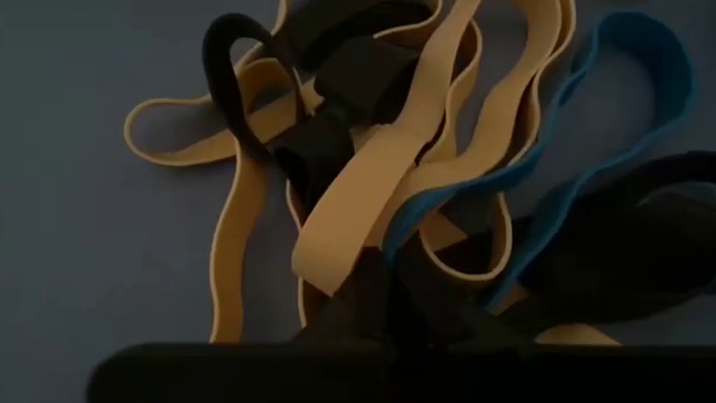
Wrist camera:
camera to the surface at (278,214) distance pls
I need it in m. approx. 0.134 m
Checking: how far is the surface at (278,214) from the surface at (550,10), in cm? approx. 13.4 cm
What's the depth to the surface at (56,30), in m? approx. 0.175 m
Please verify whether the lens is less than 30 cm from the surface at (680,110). yes
